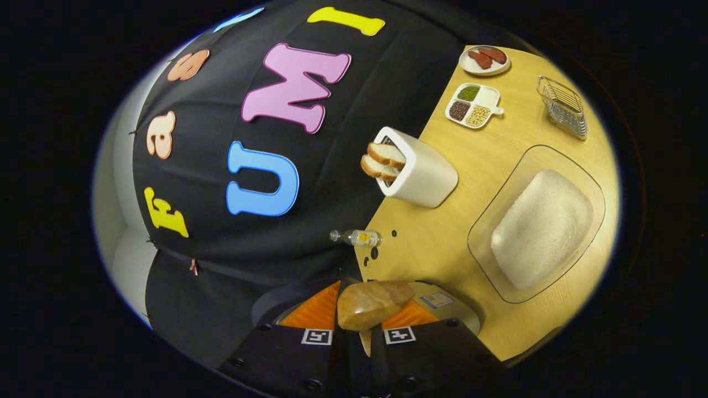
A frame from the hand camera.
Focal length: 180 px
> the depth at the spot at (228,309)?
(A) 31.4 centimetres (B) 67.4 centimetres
(B)
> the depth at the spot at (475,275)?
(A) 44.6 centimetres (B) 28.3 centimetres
(B)
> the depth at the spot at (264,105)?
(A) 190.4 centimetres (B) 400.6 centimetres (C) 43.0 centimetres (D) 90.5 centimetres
(C)
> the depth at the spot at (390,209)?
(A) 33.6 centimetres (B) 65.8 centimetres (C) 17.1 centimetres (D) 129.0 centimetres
(B)
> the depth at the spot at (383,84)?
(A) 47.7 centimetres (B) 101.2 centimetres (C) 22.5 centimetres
(A)
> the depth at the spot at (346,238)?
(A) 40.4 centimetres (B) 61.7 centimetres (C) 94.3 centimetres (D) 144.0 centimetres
(B)
